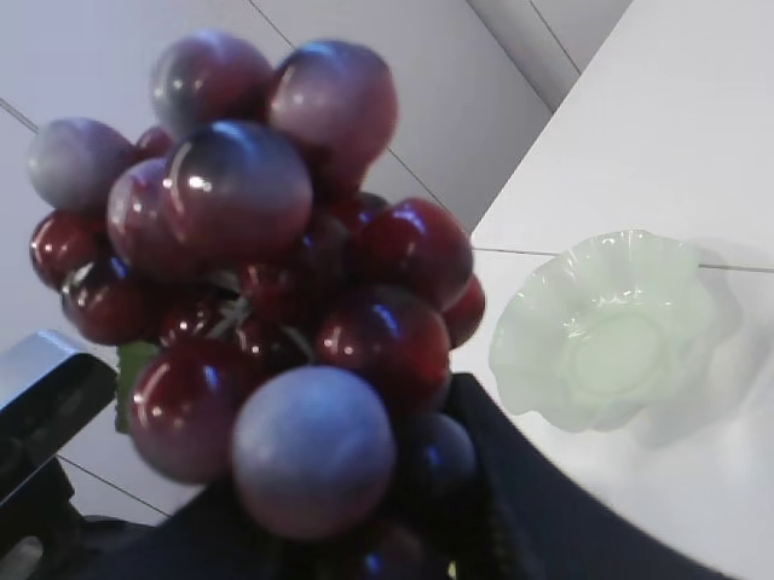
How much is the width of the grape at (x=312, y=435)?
18 mm
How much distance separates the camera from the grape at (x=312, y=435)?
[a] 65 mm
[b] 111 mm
a
